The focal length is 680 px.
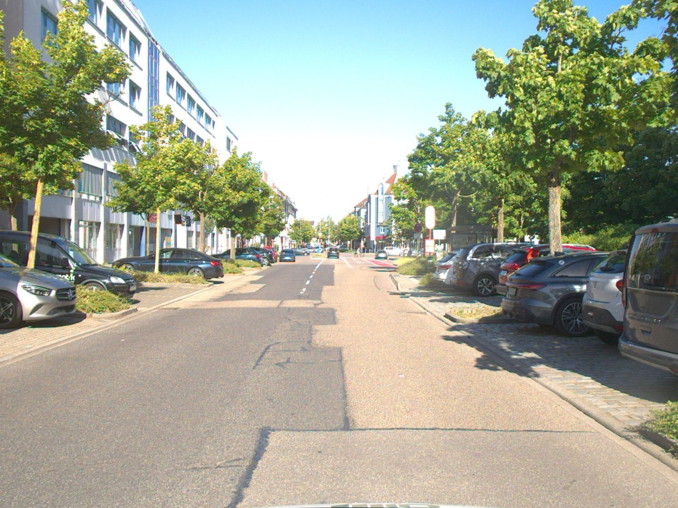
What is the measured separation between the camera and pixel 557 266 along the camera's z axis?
12.2 m

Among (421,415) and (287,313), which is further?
(287,313)

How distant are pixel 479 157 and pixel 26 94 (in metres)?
18.8

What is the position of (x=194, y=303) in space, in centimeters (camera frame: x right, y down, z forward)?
(-390, 128, 1851)

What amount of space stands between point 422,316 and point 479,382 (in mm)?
7600

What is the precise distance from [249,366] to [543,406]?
364 centimetres

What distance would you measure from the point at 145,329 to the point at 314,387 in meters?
6.18

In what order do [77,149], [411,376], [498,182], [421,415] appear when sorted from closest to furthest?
[421,415] < [411,376] < [77,149] < [498,182]

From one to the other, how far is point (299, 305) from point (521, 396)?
35.9ft

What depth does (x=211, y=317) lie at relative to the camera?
47.4 feet

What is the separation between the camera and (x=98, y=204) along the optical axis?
4632 centimetres

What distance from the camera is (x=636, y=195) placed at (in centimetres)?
4282

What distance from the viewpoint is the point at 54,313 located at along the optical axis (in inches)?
503

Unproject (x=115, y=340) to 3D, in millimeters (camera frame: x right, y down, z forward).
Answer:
(-3625, 1346, 11189)

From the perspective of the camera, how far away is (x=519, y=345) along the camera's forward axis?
35.9 feet

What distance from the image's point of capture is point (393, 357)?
9.57 m

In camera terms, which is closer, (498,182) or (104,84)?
(104,84)

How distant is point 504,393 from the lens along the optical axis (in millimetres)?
7354

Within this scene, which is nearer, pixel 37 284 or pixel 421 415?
pixel 421 415

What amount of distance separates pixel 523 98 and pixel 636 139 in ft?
8.80

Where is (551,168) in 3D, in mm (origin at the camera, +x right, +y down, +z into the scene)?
(4576, -1753, 14678)

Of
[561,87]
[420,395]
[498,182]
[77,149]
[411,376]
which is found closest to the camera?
[420,395]

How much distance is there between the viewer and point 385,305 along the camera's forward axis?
60.3 feet
